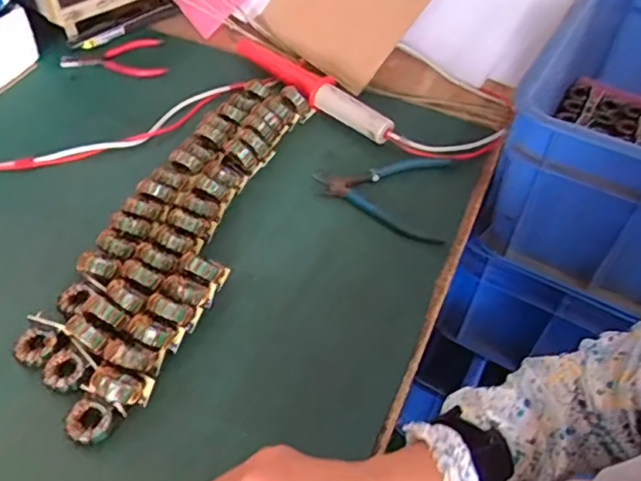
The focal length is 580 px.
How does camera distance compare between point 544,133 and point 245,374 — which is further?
point 544,133

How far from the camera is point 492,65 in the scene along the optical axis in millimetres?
1064

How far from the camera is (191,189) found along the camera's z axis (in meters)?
0.571

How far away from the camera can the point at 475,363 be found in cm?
79.9

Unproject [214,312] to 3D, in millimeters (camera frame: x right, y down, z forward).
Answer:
(-93, 63, 508)

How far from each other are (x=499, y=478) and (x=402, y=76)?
20.49 inches

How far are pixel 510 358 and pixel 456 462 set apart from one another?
43.2 cm

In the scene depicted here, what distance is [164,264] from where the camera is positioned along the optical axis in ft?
1.669

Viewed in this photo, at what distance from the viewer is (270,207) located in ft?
1.941

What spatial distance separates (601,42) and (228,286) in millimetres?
592

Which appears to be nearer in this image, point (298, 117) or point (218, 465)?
point (218, 465)

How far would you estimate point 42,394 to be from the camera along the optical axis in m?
0.446

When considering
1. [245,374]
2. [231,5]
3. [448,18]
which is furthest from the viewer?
[448,18]

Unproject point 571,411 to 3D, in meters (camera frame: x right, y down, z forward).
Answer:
(0.168, 0.114, 0.390)

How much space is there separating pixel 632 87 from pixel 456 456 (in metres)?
0.687

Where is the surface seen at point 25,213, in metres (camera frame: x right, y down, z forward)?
(-0.283, -0.026, 0.561)

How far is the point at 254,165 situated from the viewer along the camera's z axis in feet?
2.023

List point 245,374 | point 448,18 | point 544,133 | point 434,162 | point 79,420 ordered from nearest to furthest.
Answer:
point 79,420 < point 245,374 < point 544,133 < point 434,162 < point 448,18

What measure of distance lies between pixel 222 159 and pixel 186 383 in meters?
0.246

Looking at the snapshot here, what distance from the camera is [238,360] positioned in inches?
18.96

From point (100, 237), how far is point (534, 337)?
0.506 metres

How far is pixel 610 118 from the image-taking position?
0.813 metres

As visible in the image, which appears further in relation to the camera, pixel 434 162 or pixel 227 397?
pixel 434 162
